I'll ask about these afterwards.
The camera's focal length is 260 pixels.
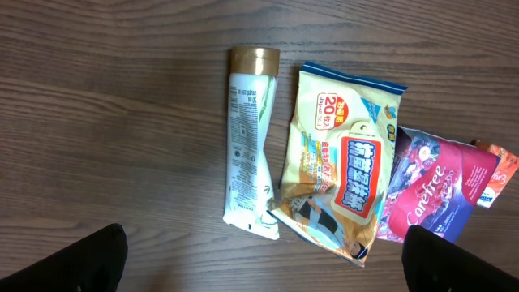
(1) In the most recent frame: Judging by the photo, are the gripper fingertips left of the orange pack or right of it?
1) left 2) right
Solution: 1
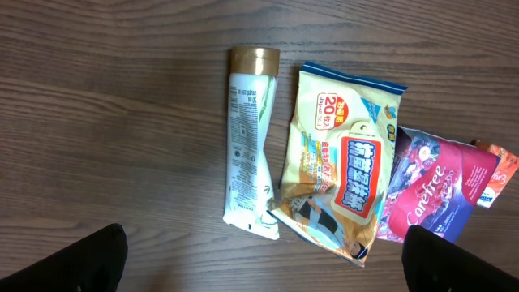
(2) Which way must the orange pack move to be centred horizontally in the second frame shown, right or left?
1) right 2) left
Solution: 2
